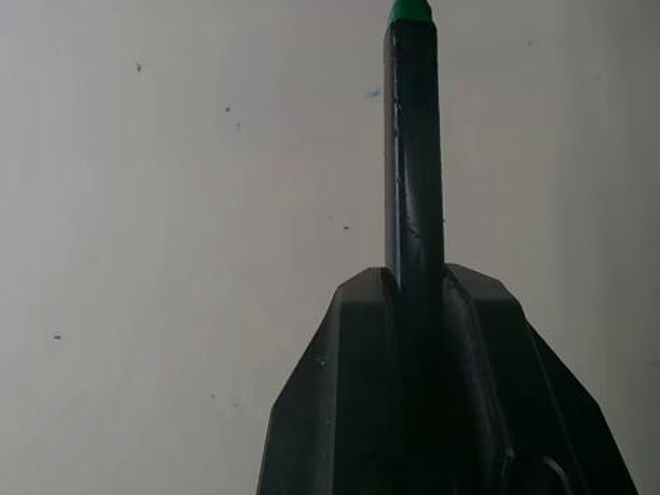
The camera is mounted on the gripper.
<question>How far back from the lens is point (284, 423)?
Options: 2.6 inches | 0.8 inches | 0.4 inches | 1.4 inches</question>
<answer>2.6 inches</answer>
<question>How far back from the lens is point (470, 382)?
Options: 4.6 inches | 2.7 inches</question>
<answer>2.7 inches</answer>
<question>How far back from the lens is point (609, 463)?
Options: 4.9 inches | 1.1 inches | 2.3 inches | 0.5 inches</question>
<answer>2.3 inches</answer>
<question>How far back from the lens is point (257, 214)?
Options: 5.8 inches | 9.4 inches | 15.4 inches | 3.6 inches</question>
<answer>5.8 inches</answer>
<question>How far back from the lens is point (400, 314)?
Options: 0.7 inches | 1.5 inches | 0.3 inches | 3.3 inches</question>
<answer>3.3 inches</answer>
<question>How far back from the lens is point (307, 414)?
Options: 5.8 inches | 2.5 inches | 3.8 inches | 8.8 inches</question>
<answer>2.5 inches</answer>
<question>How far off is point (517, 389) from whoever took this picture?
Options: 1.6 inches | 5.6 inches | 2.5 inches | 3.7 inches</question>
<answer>2.5 inches</answer>
